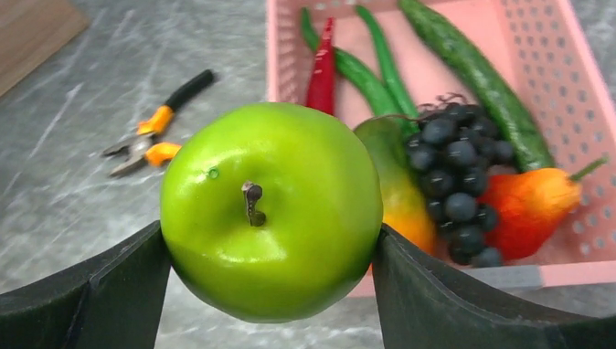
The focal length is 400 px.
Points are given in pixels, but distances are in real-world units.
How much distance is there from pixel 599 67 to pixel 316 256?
1.178ft

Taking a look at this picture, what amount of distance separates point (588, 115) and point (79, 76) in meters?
0.477

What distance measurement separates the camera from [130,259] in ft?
0.338

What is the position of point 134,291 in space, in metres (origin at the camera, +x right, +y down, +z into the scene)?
(-0.047, 0.032, 0.105)

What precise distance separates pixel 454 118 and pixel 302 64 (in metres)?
0.147

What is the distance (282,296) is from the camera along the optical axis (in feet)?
0.381

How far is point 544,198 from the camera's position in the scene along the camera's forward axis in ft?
0.775

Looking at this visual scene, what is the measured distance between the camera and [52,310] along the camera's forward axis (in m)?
0.068

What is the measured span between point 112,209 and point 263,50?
0.216 m

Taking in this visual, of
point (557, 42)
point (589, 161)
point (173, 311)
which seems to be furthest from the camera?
point (173, 311)

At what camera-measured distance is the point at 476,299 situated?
7.8 centimetres

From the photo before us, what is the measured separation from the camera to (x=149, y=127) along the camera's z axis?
0.373 meters

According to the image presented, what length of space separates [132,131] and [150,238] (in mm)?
309

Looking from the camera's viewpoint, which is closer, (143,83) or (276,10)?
(276,10)

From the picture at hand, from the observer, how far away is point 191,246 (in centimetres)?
11.8

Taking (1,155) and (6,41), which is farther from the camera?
(6,41)

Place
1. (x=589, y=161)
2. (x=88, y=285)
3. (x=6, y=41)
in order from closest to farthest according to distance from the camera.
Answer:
(x=88, y=285), (x=589, y=161), (x=6, y=41)

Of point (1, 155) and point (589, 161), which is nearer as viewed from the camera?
point (589, 161)

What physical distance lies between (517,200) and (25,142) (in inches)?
18.20

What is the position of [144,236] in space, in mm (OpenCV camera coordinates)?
(-51, 19, 122)

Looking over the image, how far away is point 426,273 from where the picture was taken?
94 mm

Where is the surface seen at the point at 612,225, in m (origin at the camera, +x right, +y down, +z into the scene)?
(0.183, 0.031, 0.246)

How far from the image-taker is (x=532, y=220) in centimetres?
24.3
